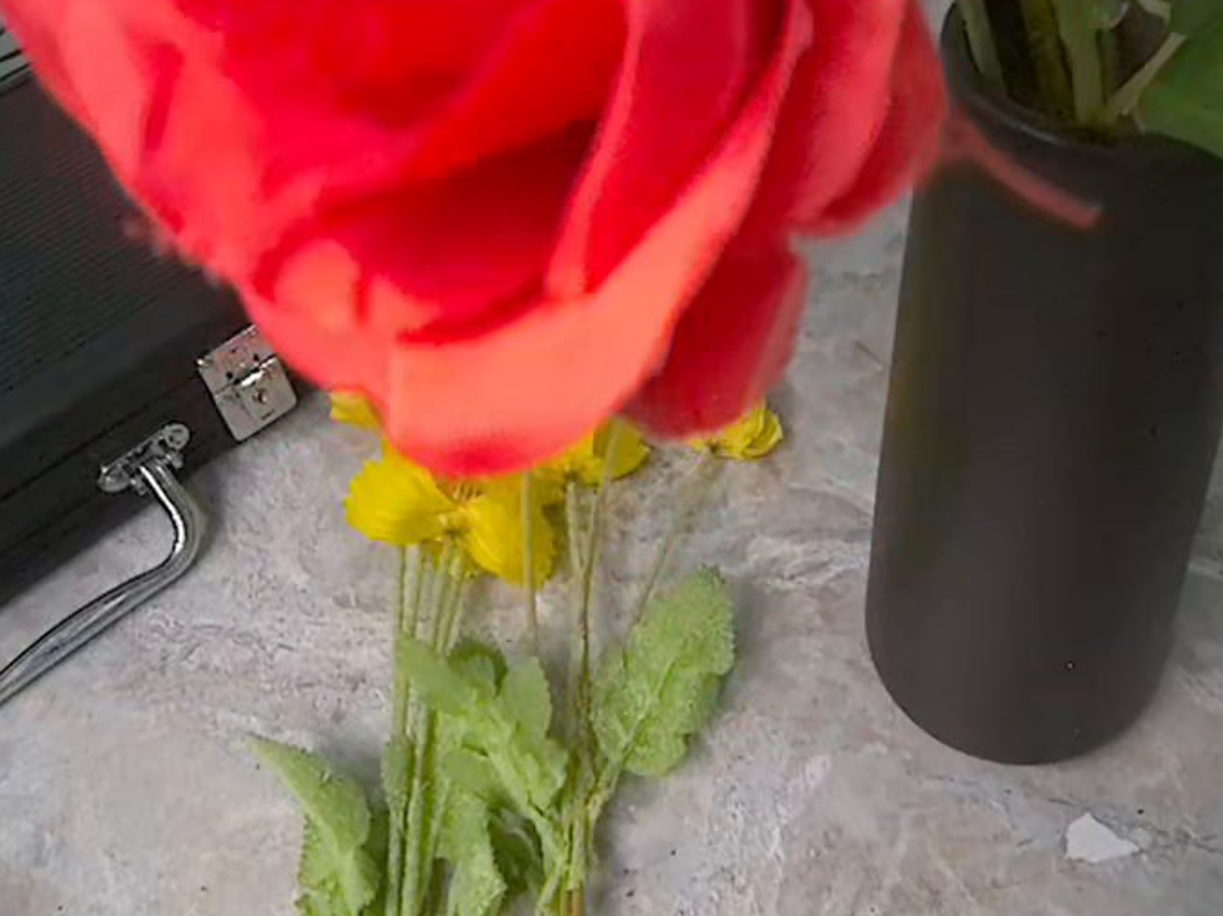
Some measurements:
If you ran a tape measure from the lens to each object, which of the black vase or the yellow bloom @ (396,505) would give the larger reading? the yellow bloom
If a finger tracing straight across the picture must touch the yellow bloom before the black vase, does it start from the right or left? left
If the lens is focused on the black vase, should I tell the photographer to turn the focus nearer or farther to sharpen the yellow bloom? farther
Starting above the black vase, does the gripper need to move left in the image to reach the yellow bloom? yes
